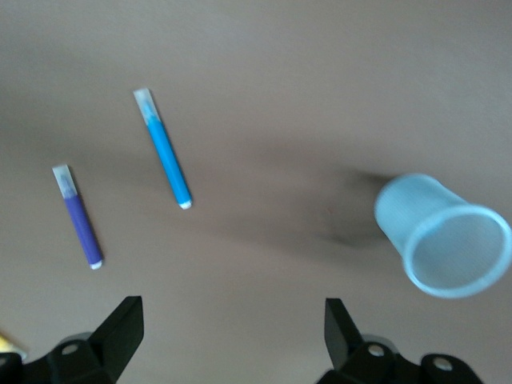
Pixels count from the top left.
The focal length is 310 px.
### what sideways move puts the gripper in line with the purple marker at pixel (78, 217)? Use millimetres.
Left 197 millimetres

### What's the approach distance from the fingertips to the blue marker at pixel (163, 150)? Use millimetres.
179 millimetres

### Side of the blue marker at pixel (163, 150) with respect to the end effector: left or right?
Left

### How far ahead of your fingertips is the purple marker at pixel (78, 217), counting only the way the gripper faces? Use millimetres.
200 millimetres

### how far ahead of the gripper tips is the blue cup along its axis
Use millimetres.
170 millimetres

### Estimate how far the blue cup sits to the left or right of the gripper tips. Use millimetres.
Right 216 millimetres

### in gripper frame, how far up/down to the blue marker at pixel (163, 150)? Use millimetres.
Up 85 millimetres

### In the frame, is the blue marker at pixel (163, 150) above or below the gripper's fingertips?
Above

